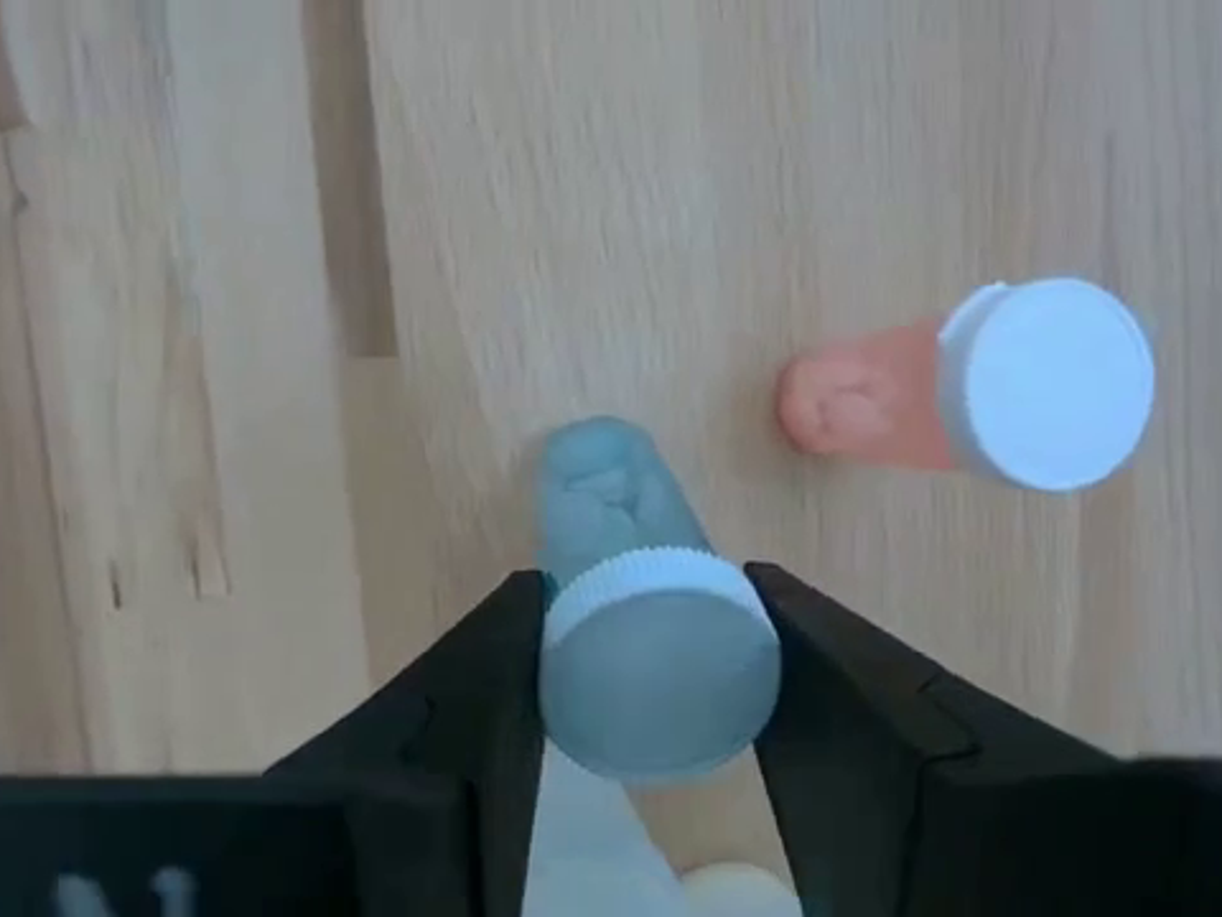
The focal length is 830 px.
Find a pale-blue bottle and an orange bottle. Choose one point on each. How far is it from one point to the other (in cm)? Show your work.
Pale-blue bottle: pixel (619, 599), depth ≈ 8.3 cm
Orange bottle: pixel (966, 396), depth ≈ 9.9 cm
Difference in the image plane ≈ 4.8 cm
Depth difference = 9.9 - 8.3 = 1.6 cm
Total distance = √(difference in the image plane² + depth difference²) = √(4.8² + 1.6²) = 5.1 cm
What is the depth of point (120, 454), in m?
0.280
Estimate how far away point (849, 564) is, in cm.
16.3
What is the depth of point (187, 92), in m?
0.280
